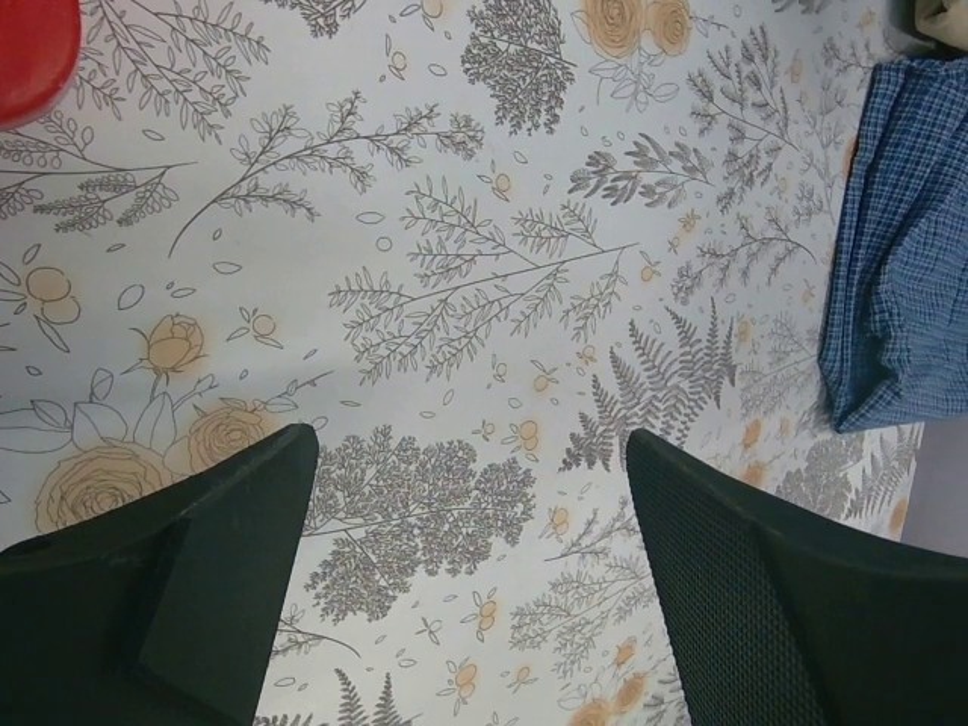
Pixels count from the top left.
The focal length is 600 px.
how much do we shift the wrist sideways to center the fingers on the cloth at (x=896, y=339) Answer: right by 318 millimeters
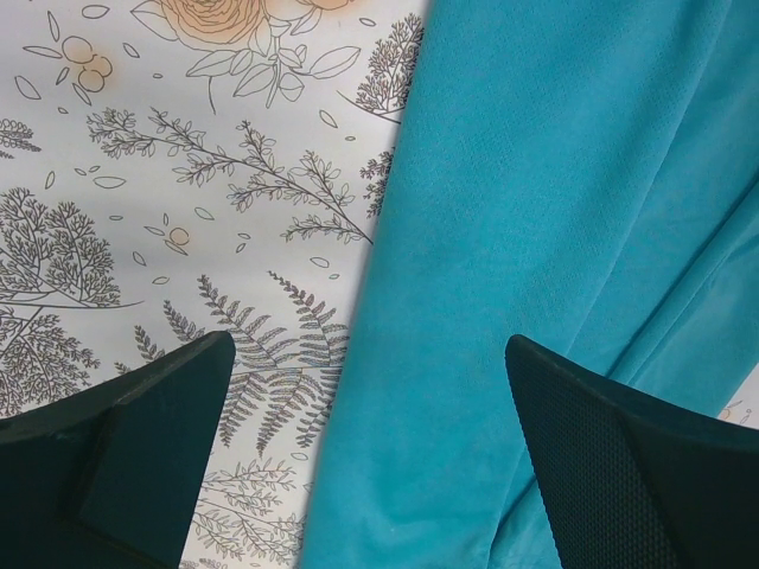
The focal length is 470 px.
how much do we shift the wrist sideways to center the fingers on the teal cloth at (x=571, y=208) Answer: right by 89 millimeters
